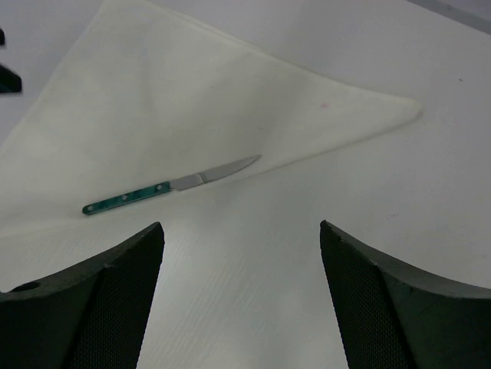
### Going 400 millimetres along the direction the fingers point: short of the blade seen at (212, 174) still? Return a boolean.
false

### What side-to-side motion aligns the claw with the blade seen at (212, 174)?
left by 37 millimetres

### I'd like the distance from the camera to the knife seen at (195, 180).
378 millimetres

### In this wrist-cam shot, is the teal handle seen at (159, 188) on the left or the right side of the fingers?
left

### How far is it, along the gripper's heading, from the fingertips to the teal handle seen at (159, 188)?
162 millimetres

